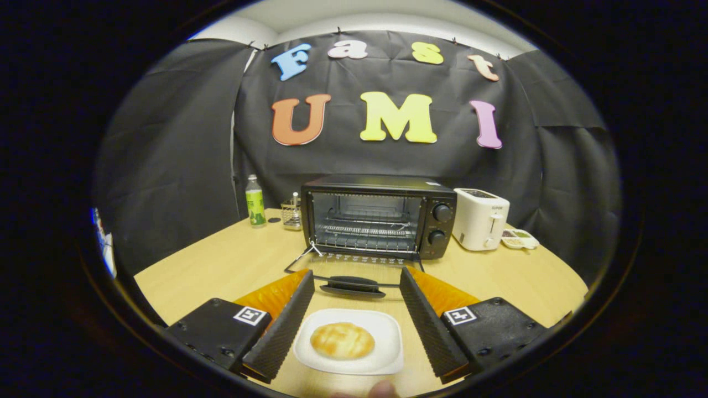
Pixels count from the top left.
When the green bottle at [255, 202] and the white toaster at [479, 218] are compared by distance to the camera, the closer is the white toaster.
The estimated distance from the green bottle at [255, 202] to the white toaster at [479, 218] is 673 millimeters.
Looking through the camera, the point at [349, 136] is about 740 millimeters away.
The point at [449, 189] lies at a distance from the point at [291, 238] of about 445 millimeters.
Of the point at [449, 189] and the point at [291, 238], the more distant from the viewpoint is the point at [291, 238].
As far as I can tell, the point at [378, 279] is 320 millimeters from the camera.
